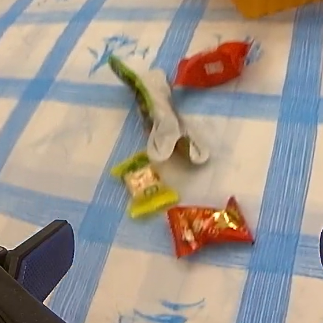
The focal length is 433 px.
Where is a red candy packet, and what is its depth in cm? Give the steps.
Position in the image: (212, 67)
Edges: (172, 82), (248, 53)
Size in the image = sqrt((248 - 172)^2 + (82 - 53)^2) = 81 px
True size ≈ 6.4 cm
Depth = focal length * true size / size in the image = 433 * 6.4 / 81 = 34.2 cm
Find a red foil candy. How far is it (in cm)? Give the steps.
Position in the image: (210, 225)
Edges: (171, 233), (245, 218)
Size in the image = sqrt((245 - 171)^2 + (233 - 218)^2) = 76 px
True size ≈ 4.6 cm
Depth = focal length * true size / size in the image = 433 * 4.6 / 76 = 26.2 cm
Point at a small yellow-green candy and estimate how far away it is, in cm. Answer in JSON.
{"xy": [146, 186], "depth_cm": 28.5}
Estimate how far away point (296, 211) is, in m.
0.265
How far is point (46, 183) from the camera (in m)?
0.317
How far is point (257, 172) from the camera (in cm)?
29.0
